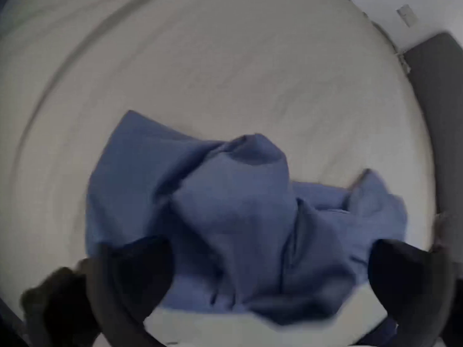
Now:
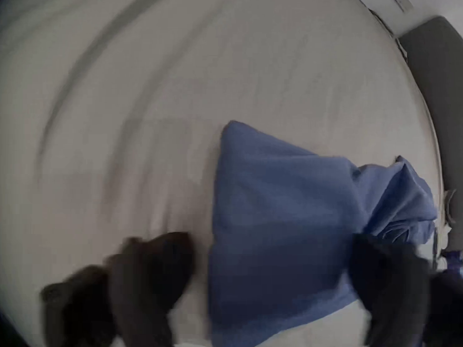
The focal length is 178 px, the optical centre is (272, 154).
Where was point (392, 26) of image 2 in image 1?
[397, 41]
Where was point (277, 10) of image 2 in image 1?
[242, 15]
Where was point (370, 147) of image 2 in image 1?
[326, 152]
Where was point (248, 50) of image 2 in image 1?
[193, 52]
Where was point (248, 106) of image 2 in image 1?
[176, 100]
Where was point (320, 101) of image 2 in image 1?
[262, 100]
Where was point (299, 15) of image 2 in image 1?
[268, 20]
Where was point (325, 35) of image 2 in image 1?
[295, 39]
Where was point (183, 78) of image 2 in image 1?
[131, 76]
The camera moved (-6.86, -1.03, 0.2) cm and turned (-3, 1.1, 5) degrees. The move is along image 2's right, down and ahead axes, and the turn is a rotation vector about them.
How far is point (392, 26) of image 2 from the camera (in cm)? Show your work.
Match in image 1: (397, 41)
Lens distortion: too large to triangulate
Depth by eye ~ 90.1 cm
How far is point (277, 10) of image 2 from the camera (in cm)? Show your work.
Match in image 1: (242, 15)
Lens distortion: too large to triangulate
Depth by eye ~ 18.1 cm
